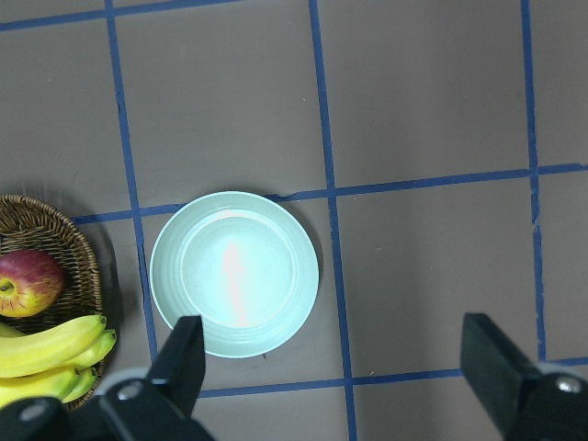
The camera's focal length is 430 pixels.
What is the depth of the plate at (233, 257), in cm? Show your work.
Real span: about 19.8 cm
Edges: (164, 225), (304, 320)
Apparent span = sqrt((304 - 164)^2 + (320 - 225)^2) = 169 px
Depth = focal length * real span / apparent span = 430 * 19.8 / 169 = 50.4 cm
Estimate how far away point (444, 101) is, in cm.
49.9
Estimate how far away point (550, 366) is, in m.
0.524
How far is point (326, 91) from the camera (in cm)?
50.2
